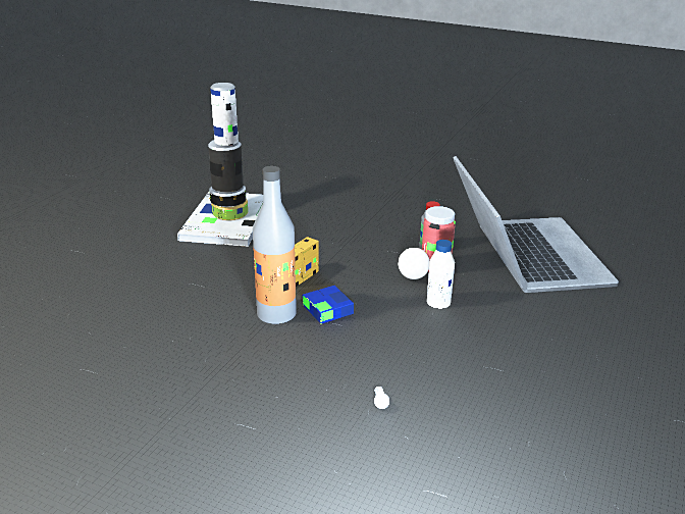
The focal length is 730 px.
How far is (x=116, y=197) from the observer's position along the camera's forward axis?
1880 millimetres

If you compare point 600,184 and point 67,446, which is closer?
point 67,446

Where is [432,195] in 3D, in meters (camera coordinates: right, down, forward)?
(0.237, -0.162, 1.918)

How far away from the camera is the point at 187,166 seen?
6.765 feet

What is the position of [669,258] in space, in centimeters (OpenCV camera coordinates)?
(73.9, 0.3, 163.7)

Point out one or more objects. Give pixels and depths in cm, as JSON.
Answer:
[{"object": "can", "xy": [225, 167], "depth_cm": 166.4}, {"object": "ball", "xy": [414, 263], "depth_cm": 150.3}, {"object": "box", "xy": [306, 259], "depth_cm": 151.4}]

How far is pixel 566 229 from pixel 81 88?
6.085 feet

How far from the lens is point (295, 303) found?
140.9cm

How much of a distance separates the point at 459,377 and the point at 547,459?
22.0 centimetres

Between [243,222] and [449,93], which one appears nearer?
[243,222]

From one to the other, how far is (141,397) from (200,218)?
0.62 metres

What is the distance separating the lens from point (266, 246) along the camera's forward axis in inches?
51.79

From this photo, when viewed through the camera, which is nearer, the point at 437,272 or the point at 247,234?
the point at 437,272

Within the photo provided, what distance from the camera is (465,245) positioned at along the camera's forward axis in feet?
5.51

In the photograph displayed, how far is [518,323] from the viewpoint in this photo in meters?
1.41

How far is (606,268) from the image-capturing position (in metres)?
1.57

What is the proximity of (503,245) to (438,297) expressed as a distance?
0.600 ft

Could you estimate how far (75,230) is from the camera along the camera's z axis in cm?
171.7
